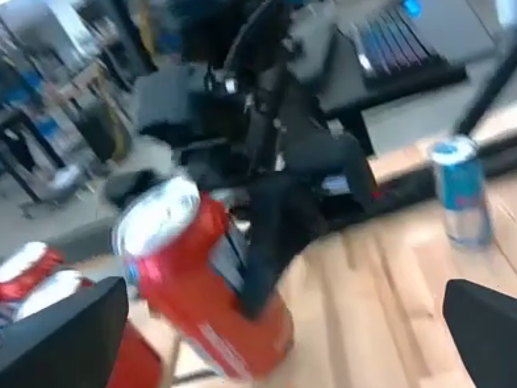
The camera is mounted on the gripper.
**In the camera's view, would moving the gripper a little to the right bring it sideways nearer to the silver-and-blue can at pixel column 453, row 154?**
Yes.

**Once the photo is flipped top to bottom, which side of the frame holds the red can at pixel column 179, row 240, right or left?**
Left.

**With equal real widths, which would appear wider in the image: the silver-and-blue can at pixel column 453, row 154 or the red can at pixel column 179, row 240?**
The red can.

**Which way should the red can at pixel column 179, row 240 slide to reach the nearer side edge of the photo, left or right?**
Left.

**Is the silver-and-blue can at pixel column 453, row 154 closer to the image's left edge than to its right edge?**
No.

